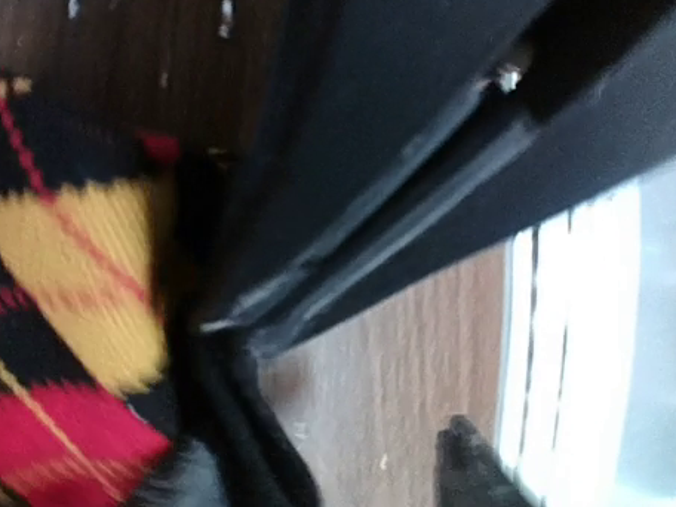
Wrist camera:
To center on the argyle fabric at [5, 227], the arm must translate left.
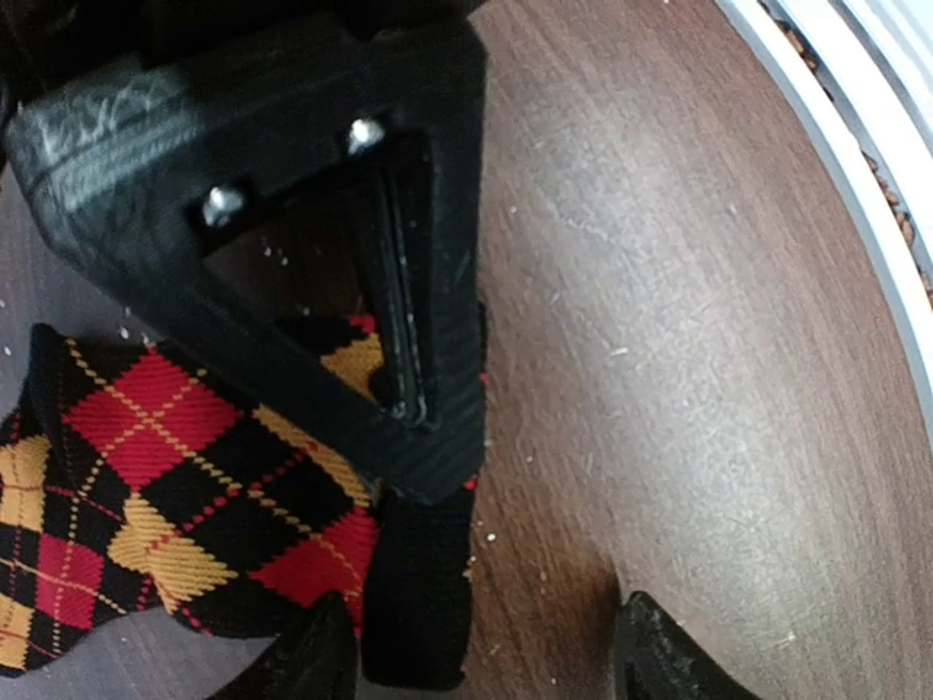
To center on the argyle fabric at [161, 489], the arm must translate left.
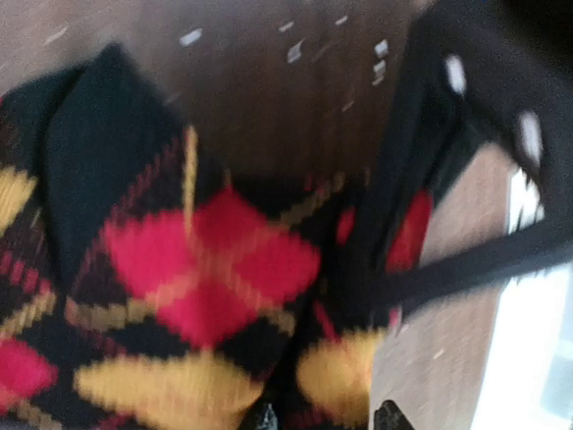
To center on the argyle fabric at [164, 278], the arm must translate left.
